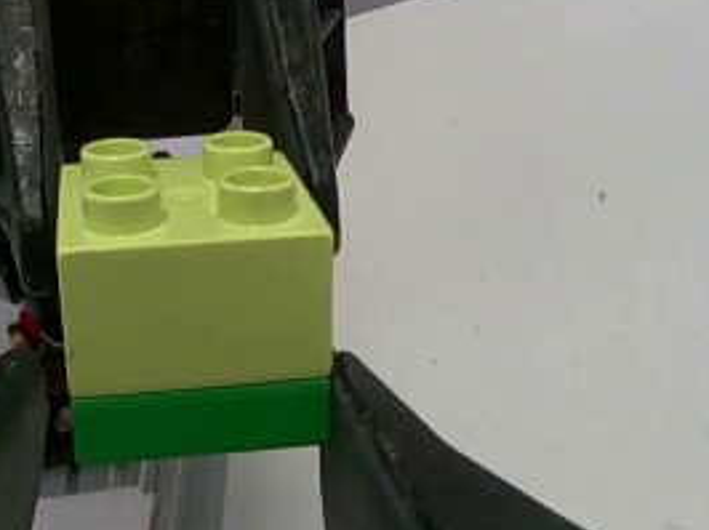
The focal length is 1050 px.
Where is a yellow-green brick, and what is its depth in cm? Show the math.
Position in the image: (190, 259)
Edge pixels: (58, 270), (332, 252)
Span in pixels = √((332 - 58)² + (270 - 252)²) = 275 px
Real span ≈ 3.1 cm
Distance = focal length × real span / span in pixels = 1050 × 3.1 / 275 = 11.8 cm
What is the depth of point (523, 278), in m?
0.543
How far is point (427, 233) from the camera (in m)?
0.595
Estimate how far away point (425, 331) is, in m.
0.545
